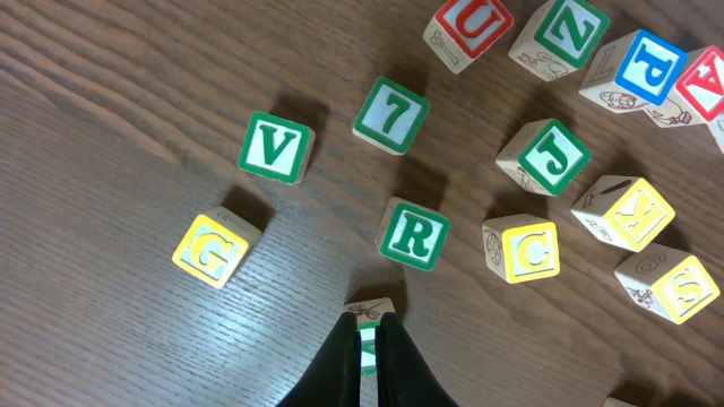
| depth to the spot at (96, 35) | 200mm. |
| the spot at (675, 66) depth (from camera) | 185mm. |
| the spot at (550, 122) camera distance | 187mm. |
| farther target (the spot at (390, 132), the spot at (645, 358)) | The spot at (645, 358). |
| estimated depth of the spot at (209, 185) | 212mm. |
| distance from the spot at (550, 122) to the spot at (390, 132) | 82mm. |
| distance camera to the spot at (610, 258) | 228mm. |
